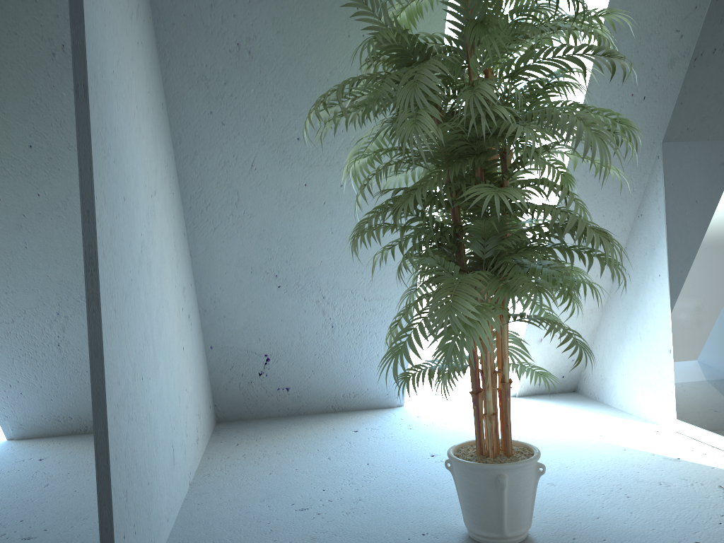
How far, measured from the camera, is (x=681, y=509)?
2063 millimetres

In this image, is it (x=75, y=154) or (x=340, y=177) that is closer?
(x=75, y=154)

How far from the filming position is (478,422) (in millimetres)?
1943

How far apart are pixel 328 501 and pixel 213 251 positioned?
1.28 m

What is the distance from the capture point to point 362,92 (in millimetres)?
2268

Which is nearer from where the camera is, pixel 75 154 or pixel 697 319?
pixel 75 154

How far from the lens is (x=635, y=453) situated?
2665 mm

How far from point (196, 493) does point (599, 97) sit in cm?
238

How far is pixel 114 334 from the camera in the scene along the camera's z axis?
1.55 m

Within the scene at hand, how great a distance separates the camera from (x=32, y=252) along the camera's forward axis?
3.61 feet

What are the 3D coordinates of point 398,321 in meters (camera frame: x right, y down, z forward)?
(0.12, 0.17, 2.12)

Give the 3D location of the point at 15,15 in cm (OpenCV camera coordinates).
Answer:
(-60, -44, 108)

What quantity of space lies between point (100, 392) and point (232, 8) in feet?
5.07

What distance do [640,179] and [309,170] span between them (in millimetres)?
1618

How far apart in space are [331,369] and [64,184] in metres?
2.40

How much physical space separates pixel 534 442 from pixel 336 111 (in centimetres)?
178

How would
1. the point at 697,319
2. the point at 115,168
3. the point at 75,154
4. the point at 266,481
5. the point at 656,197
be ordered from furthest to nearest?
the point at 656,197 → the point at 697,319 → the point at 266,481 → the point at 115,168 → the point at 75,154

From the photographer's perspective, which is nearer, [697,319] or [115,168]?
[115,168]

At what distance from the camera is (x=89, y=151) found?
4.74ft

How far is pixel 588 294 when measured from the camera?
3.47m

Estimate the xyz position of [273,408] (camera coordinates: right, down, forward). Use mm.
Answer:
(-514, 799, 3664)

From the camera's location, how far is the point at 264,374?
3.49 meters

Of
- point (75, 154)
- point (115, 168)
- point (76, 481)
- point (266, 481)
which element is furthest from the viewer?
point (266, 481)
